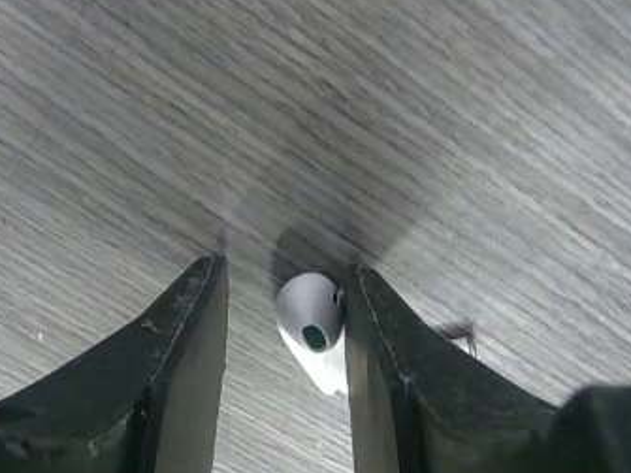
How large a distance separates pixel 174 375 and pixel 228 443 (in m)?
0.10

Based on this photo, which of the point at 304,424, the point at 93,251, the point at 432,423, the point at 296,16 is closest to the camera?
the point at 432,423

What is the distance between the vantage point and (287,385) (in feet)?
0.56

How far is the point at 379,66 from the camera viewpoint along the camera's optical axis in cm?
12.8

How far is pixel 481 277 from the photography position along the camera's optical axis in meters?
0.15

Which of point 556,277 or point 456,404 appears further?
point 556,277

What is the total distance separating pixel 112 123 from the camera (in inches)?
5.31

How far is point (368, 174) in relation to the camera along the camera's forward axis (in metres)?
0.14

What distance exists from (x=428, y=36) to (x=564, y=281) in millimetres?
60

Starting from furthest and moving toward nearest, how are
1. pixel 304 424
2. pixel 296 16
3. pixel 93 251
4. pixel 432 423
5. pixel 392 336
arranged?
pixel 304 424 > pixel 93 251 > pixel 296 16 > pixel 392 336 > pixel 432 423

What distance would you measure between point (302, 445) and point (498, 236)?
0.235ft

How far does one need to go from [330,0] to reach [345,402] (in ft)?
0.30

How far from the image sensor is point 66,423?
0.228 feet

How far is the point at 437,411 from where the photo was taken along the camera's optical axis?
76 millimetres

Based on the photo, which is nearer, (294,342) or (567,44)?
(567,44)

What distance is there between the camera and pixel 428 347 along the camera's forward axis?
0.324ft

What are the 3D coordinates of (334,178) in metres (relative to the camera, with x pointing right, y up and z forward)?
(0.004, 0.011, 0.140)

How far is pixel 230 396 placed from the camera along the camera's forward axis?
0.17 metres

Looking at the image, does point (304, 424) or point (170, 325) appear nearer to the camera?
point (170, 325)

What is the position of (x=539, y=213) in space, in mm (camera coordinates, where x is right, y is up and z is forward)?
(43, 4, 144)

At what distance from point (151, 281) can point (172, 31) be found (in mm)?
54

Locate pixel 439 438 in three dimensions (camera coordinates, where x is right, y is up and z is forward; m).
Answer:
(0.010, -0.017, 0.064)
